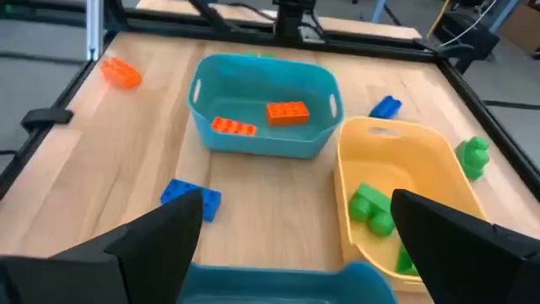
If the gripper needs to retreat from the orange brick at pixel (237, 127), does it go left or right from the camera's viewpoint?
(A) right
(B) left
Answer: A
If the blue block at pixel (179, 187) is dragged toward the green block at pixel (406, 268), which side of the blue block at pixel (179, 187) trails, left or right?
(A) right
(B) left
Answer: B
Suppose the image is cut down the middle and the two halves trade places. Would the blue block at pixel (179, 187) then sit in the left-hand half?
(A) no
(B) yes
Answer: A
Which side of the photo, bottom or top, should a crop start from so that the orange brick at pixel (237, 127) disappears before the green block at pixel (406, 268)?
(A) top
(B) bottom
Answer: A
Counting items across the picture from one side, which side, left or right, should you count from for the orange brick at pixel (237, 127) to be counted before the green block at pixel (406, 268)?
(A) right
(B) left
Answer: B
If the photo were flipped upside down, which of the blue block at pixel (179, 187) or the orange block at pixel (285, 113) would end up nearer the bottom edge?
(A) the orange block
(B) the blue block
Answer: A
